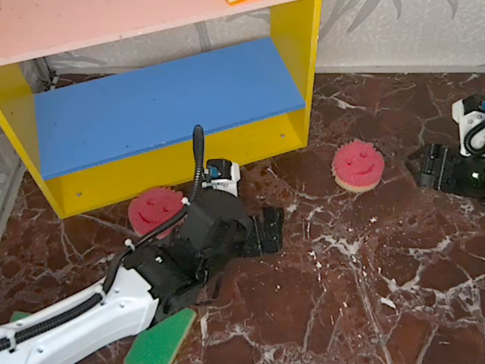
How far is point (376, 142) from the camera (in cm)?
109.9
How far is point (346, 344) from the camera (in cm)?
84.5
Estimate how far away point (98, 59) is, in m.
1.259
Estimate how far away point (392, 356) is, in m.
0.829
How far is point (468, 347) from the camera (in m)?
0.841
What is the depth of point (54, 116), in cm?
94.2
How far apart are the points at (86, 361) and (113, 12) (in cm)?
55.2
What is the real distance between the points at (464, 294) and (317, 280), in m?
0.256
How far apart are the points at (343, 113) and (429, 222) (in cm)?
30.8
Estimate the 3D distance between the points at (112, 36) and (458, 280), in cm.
71.5
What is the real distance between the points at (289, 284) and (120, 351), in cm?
29.9
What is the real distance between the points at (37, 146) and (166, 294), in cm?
49.5
